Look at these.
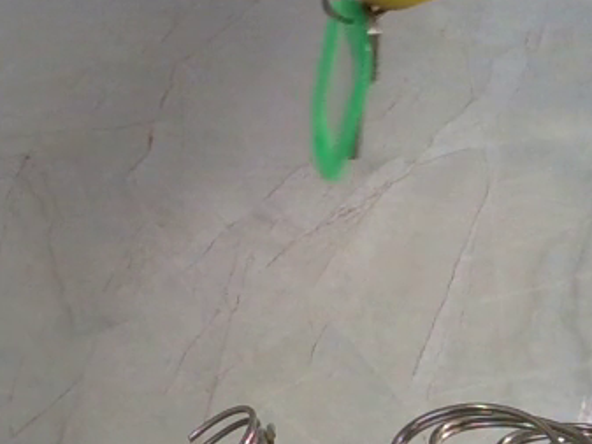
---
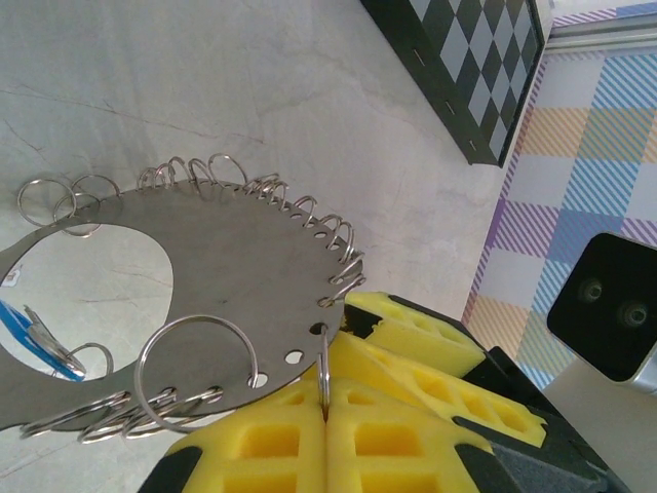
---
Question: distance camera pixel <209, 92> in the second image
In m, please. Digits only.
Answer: 0.237

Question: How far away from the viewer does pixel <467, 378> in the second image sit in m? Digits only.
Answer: 0.138

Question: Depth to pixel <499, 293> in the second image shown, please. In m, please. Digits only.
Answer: 0.687

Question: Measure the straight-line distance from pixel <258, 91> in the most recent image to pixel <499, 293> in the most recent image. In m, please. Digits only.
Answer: 0.576

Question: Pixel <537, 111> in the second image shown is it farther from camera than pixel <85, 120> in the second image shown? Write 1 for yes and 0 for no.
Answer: 1

